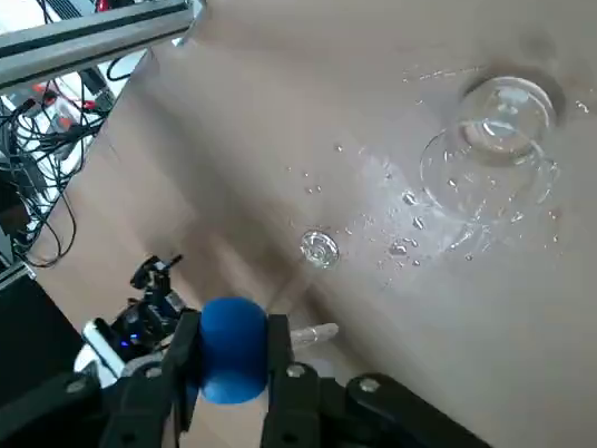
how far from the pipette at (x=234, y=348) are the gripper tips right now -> Something like 1.0 inches.
